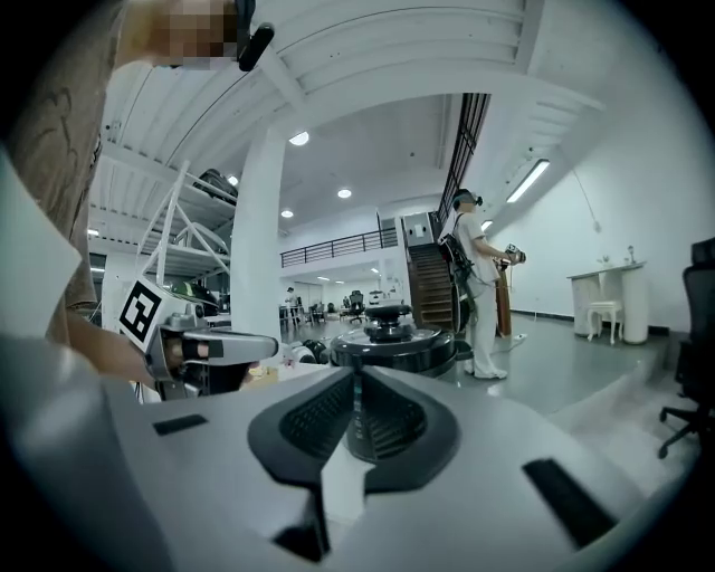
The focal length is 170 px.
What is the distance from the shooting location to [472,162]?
2133mm

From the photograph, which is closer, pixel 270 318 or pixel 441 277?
pixel 270 318

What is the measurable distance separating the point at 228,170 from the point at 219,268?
4.055 ft

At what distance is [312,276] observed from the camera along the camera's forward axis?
7.42m

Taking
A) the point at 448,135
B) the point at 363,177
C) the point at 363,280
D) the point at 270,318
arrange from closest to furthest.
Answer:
the point at 270,318
the point at 448,135
the point at 363,177
the point at 363,280

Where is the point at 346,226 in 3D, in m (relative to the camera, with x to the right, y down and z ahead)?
(-0.461, -2.548, 7.350)

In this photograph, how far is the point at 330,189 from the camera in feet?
21.40

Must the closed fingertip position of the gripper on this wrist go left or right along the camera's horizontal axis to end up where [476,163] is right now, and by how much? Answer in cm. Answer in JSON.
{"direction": "right", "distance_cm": 193.1}

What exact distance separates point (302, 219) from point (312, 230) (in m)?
0.76

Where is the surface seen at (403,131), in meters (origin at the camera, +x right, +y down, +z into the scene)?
(1.411, -4.578, 3.964)

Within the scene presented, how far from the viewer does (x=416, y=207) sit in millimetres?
6983

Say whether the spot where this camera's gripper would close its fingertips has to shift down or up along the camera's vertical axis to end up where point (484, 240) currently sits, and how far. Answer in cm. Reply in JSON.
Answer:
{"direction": "up", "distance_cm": 39.0}

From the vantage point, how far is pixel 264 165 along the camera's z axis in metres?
1.07

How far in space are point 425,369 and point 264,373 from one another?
64.1 cm

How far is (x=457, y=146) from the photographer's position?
2618 millimetres

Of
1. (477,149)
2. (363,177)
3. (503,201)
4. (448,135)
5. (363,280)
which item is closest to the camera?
(477,149)

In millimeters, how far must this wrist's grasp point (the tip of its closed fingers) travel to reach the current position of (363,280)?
7327

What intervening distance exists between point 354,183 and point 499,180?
215.82 inches

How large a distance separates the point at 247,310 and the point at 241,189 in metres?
0.92

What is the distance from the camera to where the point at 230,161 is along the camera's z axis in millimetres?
1339

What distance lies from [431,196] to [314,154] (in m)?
5.11

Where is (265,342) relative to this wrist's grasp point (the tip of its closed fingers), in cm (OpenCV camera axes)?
(-8.7, 0.8, 4.8)

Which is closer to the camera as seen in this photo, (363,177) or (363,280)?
(363,177)

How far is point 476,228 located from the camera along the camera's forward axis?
115.3 centimetres

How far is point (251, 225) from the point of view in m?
0.99

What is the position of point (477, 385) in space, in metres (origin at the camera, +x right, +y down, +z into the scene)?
(0.975, 0.837, 1.063)
